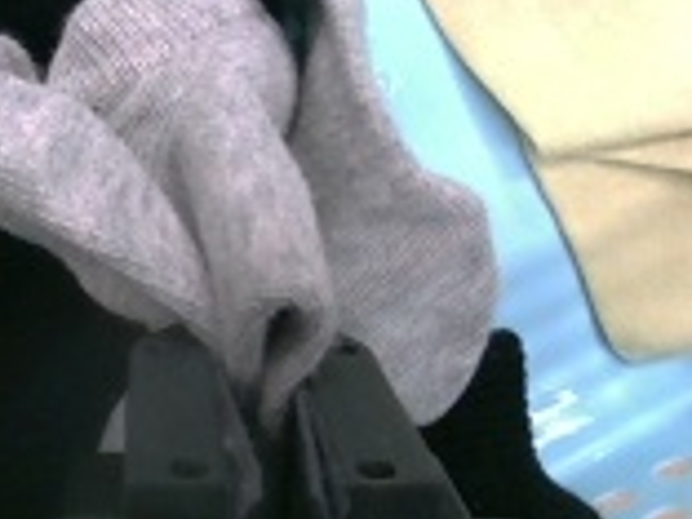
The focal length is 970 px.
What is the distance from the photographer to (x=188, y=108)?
0.376 feet

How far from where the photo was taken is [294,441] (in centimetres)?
9.4

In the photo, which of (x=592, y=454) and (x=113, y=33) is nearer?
(x=113, y=33)

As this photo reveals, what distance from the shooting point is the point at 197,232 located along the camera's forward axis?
0.109 m

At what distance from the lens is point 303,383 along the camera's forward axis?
3.98 inches

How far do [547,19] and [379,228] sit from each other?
0.104m

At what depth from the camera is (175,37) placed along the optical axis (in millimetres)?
120

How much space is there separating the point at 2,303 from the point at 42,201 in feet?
0.266

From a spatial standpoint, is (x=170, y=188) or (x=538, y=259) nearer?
(x=170, y=188)

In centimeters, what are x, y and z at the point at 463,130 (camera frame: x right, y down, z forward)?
(2.4, -2.8, 22.2)

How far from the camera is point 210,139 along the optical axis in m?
0.110

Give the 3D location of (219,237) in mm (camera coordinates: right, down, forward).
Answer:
(-14, -2, 104)

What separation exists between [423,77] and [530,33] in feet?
0.079

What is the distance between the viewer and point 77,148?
0.104m

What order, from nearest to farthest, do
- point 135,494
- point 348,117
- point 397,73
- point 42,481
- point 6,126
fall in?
1. point 135,494
2. point 6,126
3. point 348,117
4. point 42,481
5. point 397,73

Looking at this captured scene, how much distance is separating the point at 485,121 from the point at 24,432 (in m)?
0.120

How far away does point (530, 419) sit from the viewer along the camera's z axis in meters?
0.224
